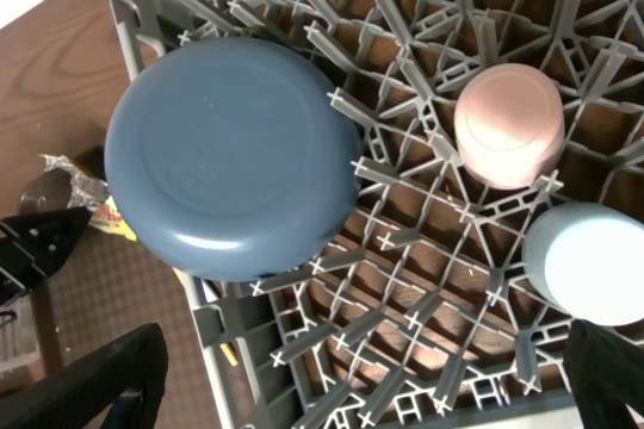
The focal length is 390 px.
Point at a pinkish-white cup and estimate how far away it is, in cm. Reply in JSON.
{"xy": [508, 117], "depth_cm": 21.0}
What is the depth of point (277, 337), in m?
0.365
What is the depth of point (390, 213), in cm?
34.3
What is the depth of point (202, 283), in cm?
30.3
